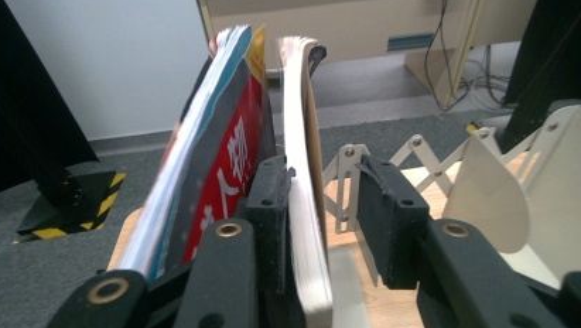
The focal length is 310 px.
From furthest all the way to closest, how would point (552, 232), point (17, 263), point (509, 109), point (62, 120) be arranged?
point (509, 109) → point (62, 120) → point (17, 263) → point (552, 232)

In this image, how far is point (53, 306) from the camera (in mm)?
1049

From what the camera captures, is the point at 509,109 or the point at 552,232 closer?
the point at 552,232

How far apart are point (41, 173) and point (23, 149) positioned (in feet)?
0.39

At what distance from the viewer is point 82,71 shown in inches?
54.22

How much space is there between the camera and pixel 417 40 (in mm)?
1415

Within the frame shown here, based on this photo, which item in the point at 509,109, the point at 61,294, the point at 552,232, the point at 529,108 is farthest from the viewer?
the point at 509,109

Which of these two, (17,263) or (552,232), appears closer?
(552,232)

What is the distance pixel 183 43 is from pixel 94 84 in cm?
48.3

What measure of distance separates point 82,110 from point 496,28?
79.80 inches

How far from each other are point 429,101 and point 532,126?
503 mm

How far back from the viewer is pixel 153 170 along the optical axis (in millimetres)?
1510

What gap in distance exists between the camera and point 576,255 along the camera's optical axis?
30.5 cm

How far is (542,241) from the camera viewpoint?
0.34 meters

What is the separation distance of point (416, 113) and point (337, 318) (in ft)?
4.99

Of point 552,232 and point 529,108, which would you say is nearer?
point 552,232

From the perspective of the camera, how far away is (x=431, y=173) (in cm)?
32.9

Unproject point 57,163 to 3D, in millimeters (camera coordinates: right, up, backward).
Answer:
(-970, 3, -1274)

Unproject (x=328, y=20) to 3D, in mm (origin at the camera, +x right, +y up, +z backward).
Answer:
(166, 623, -1323)

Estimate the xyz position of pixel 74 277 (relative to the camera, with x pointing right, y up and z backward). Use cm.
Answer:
(-78.9, -41.6, -111.8)

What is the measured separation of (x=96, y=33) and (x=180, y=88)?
386 mm

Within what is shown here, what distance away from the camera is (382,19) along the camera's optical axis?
4.382 feet

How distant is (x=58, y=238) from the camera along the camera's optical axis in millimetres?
1262
